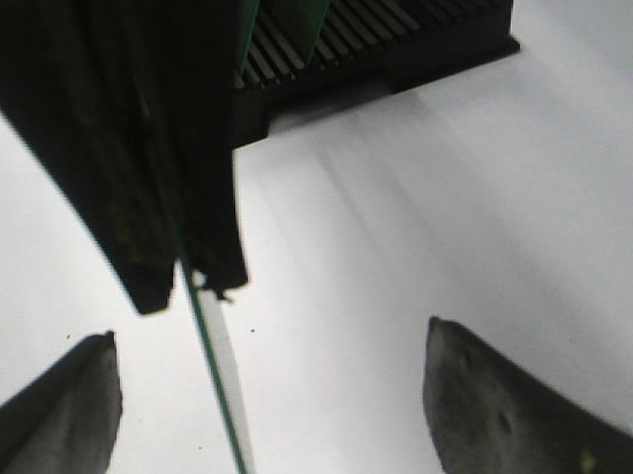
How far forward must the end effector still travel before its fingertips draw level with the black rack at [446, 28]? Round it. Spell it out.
Twenty-seven centimetres.
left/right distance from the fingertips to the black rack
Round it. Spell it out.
Right: eleven centimetres.
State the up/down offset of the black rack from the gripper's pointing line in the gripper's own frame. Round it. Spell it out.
Up: five centimetres.
